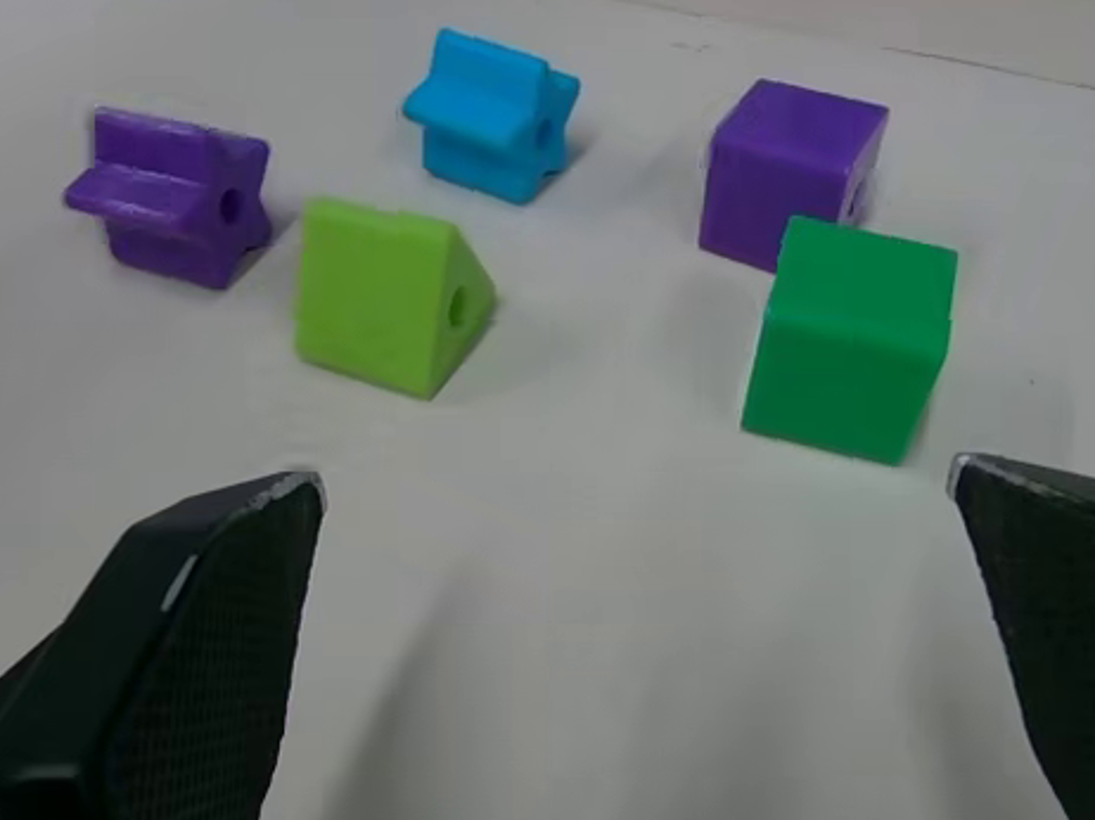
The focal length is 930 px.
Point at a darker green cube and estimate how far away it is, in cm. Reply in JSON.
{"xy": [852, 335], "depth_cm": 14.9}
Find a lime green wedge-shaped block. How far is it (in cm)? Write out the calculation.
Position in the image: (387, 295)
Edges: (297, 284), (490, 320)
Size in the image = sqrt((490 - 297)^2 + (320 - 284)^2) = 196 px
Physical size: about 3.9 cm
Depth = focal length * physical size / size in the image = 930 * 3.9 / 196 = 18.5 cm
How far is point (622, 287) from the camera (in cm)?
20.3
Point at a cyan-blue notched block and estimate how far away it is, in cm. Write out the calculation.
Position in the image: (494, 114)
Edges: (414, 92), (567, 143)
Size in the image = sqrt((567 - 414)^2 + (143 - 92)^2) = 161 px
Physical size: about 3.7 cm
Depth = focal length * physical size / size in the image = 930 * 3.7 / 161 = 21.4 cm
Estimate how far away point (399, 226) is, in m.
0.16
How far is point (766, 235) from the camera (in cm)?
19.8
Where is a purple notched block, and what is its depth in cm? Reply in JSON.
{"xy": [171, 200], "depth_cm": 18.9}
